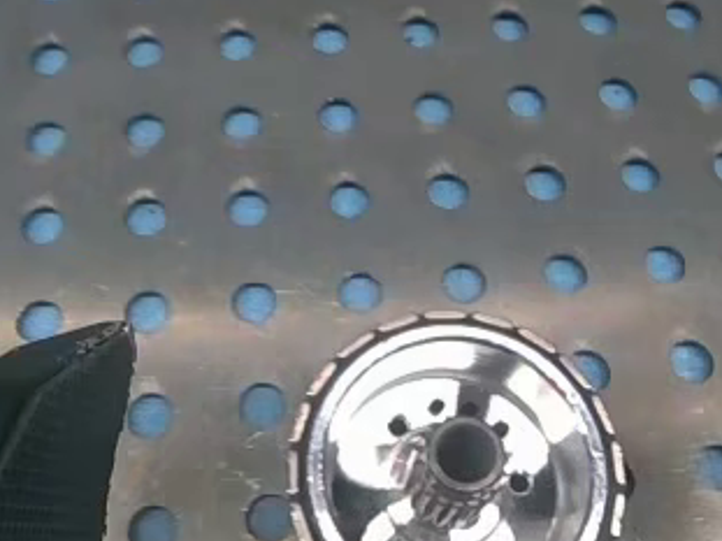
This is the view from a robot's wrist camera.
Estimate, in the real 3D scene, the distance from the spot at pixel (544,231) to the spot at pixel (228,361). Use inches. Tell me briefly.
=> They're about 2.6 inches apart.
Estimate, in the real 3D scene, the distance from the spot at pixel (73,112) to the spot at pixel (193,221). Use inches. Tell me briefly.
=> They're about 1.4 inches apart.
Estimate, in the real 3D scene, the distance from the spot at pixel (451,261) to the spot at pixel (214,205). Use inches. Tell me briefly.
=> They're about 1.9 inches apart.
